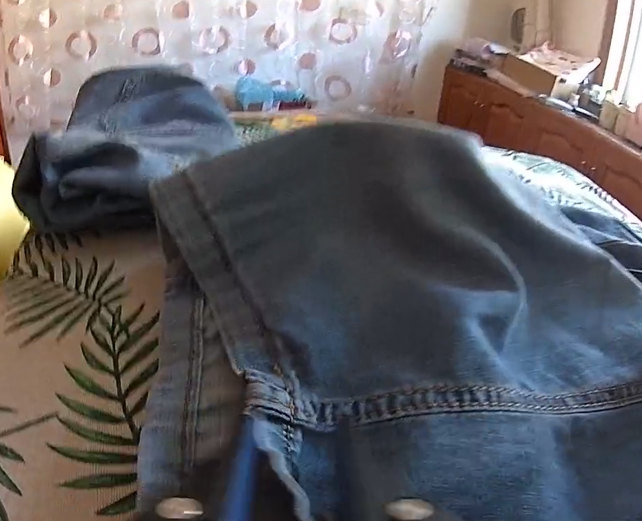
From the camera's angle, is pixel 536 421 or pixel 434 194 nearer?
pixel 536 421

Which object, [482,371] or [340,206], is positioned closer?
[482,371]

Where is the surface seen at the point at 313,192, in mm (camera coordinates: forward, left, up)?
(177, 3, 28)

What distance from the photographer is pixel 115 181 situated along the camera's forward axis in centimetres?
21.3

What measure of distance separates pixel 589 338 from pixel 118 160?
0.254m

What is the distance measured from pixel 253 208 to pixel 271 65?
6.446ft

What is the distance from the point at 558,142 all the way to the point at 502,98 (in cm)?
39.6

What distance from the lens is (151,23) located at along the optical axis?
5.311ft

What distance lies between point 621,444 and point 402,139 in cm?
16.3

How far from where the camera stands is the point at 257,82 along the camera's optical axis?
190.6cm

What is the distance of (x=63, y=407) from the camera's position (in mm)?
150

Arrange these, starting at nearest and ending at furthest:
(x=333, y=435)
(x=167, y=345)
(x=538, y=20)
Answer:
(x=333, y=435) → (x=167, y=345) → (x=538, y=20)

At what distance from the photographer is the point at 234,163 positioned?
0.183 metres

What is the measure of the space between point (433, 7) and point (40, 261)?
2.285 meters

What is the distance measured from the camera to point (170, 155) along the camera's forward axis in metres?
0.246

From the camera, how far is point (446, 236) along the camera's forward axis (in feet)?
0.544

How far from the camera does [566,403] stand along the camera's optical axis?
13.5 cm

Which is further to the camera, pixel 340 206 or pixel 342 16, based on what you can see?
pixel 342 16

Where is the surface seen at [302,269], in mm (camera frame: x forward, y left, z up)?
(156, 7, -3)

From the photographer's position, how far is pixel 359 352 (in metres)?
0.135

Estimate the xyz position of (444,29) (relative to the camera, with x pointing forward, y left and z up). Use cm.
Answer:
(199.6, -66.7, 126.3)

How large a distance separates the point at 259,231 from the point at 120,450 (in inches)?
4.03

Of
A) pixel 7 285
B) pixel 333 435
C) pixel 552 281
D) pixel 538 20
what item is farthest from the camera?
pixel 538 20
